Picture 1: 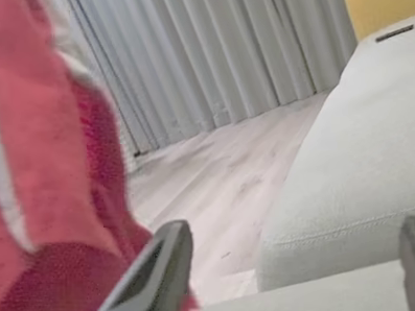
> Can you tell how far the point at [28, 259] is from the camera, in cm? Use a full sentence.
The point at [28, 259] appears at a camera distance of 18.1 centimeters.
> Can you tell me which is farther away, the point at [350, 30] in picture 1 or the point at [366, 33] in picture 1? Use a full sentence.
As for the point at [350, 30] in picture 1 and the point at [366, 33] in picture 1, the farther away is the point at [350, 30] in picture 1.
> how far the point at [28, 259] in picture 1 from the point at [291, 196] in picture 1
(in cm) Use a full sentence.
The point at [28, 259] in picture 1 and the point at [291, 196] in picture 1 sit about 60.4 centimeters from each other.
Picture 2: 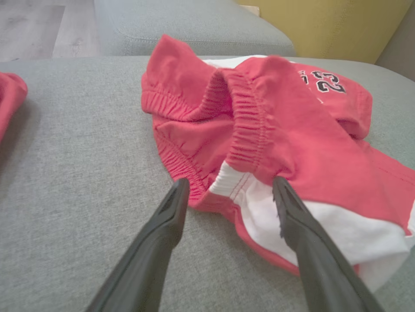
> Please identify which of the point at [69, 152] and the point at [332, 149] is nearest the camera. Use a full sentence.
For the point at [69, 152] versus the point at [332, 149], closer to the camera is the point at [332, 149].
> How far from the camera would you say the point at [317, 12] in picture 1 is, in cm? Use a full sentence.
Measured from the camera, the point at [317, 12] in picture 1 is 371.2 centimeters away.
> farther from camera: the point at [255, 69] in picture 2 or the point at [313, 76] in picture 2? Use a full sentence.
Out of the point at [255, 69] in picture 2 and the point at [313, 76] in picture 2, the one further from the camera is the point at [313, 76] in picture 2.
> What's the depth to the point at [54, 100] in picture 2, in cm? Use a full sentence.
Seen from the camera, the point at [54, 100] in picture 2 lies at a depth of 21.1 centimeters.
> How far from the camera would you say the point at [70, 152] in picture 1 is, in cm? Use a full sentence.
From the lens, the point at [70, 152] in picture 1 is about 20.1 centimeters away.
